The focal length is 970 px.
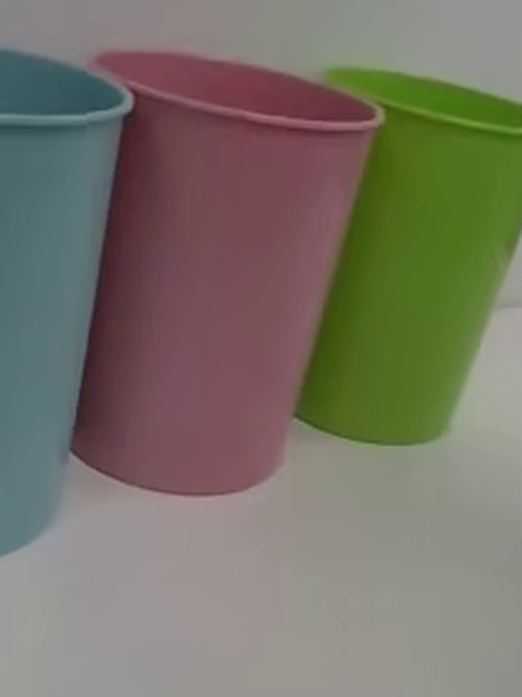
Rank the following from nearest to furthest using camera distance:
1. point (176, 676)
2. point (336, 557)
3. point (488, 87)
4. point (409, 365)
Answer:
1. point (176, 676)
2. point (336, 557)
3. point (409, 365)
4. point (488, 87)

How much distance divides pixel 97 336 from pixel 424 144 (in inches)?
8.78

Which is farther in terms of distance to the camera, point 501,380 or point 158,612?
point 501,380

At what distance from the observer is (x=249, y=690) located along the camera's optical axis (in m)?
0.426

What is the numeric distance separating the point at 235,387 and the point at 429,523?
6.11 inches

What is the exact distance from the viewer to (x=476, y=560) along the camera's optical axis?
1.849ft

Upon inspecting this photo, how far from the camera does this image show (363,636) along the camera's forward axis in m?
0.479

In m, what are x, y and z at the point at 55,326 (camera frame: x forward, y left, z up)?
(0.437, 0.093, 0.010)

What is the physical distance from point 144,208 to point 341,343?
0.657ft

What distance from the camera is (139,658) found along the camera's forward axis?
430 millimetres

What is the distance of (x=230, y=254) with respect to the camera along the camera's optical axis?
498 millimetres

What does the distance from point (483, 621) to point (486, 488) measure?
0.148 metres

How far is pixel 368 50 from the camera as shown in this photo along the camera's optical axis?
2.347 ft

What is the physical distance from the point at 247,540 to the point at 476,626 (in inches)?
5.12

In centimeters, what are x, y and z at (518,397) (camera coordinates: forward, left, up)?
(79.9, -20.8, -4.1)

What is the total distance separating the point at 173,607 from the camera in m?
0.468

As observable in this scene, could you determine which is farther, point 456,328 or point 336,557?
point 456,328

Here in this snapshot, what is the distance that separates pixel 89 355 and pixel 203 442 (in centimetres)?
8.0

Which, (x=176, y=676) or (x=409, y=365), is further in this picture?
(x=409, y=365)

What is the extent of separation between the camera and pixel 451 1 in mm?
746

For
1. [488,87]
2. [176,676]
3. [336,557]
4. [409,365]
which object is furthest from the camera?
[488,87]

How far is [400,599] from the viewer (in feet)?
1.680

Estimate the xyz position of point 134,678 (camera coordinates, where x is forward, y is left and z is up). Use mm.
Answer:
(418, 56, -147)
